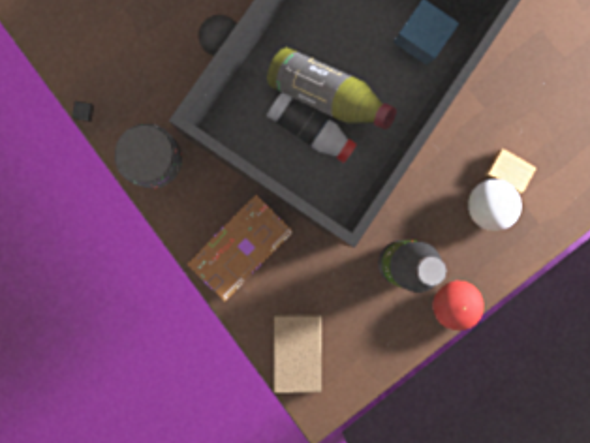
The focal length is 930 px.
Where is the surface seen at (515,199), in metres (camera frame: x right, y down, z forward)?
(0.285, -0.028, 1.204)

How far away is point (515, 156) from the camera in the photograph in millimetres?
1236

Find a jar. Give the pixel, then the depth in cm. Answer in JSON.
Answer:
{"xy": [147, 156], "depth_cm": 114.1}

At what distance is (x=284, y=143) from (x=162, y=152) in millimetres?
183

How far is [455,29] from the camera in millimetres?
1257

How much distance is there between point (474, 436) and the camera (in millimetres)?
1545

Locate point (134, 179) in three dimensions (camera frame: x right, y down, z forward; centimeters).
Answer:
(-19.5, -5.2, 114.1)

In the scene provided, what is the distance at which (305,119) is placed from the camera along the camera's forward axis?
1.206 meters

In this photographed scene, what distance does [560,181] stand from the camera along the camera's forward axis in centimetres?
126.5

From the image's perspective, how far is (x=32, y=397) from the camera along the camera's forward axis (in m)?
2.125

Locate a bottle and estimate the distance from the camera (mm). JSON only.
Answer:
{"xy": [327, 89], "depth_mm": 1143}

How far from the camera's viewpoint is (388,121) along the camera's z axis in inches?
44.64

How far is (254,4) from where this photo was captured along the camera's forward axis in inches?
42.52

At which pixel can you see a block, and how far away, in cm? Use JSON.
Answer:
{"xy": [510, 169], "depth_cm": 123.5}
